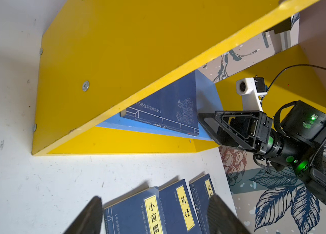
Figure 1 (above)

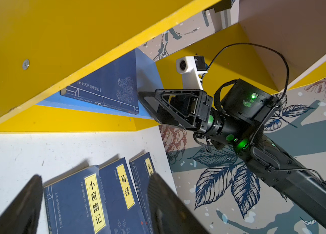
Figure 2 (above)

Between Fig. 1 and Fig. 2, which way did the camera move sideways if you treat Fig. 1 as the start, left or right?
Right
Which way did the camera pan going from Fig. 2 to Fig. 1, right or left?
Left
